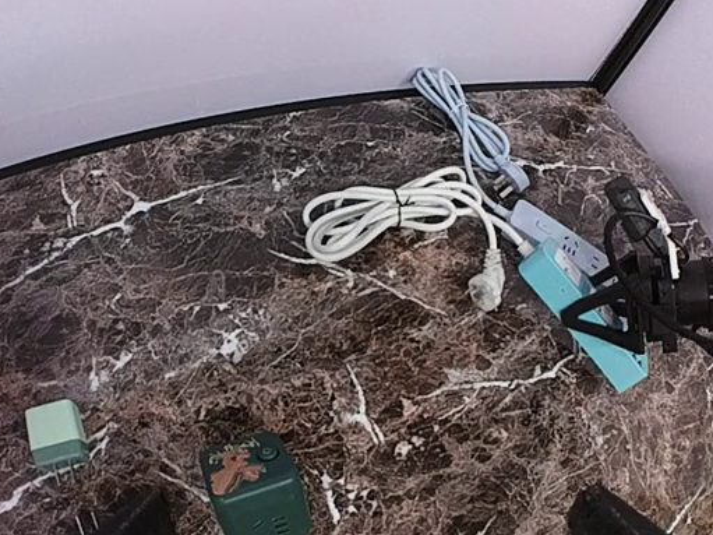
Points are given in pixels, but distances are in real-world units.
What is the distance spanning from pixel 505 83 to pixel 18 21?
65.3 centimetres

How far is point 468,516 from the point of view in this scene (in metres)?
0.344

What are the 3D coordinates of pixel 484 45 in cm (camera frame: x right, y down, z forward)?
(17.7, -30.8, 60.1)

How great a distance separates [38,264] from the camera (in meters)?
0.365

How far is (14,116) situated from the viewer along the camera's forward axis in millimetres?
378

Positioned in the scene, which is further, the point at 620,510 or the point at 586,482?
the point at 586,482

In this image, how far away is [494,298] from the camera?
1.442 ft

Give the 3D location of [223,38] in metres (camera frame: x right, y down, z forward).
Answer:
(-0.134, -0.229, 0.432)

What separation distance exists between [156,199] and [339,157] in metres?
0.196

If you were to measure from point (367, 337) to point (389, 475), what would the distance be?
4.65 inches

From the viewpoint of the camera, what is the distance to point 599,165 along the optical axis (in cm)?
61.9

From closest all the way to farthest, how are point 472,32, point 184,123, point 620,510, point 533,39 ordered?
point 620,510 → point 184,123 → point 472,32 → point 533,39

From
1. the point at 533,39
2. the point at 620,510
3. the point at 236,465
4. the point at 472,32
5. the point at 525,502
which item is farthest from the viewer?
the point at 533,39

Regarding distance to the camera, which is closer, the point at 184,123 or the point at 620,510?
the point at 620,510

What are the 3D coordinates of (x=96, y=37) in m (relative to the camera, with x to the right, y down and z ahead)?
(-0.238, -0.210, 0.359)

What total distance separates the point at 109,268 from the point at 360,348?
230 mm

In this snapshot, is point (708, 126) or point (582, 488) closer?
point (582, 488)

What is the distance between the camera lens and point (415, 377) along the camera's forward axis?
397 millimetres

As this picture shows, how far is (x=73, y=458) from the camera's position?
0.296m

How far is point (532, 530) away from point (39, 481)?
398 millimetres

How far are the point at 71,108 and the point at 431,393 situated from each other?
17.44 inches

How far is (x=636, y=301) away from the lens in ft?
1.096

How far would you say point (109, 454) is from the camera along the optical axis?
30.8cm
